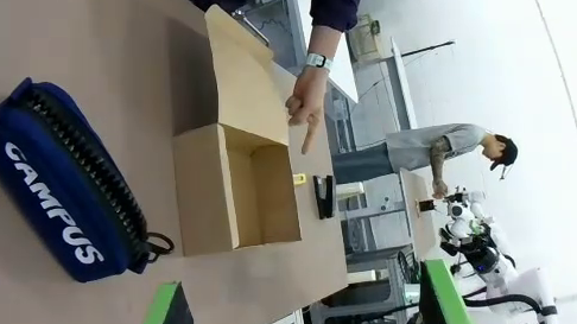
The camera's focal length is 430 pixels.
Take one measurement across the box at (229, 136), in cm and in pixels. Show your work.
Actual size: about 41.5 cm
Edge pixels: (214, 7), (242, 247)
Size in the image = sqrt((242 - 214)^2 + (247 - 7)^2) = 242 px
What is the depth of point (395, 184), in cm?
412.2
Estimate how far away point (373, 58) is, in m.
4.404
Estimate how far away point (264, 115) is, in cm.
74.1
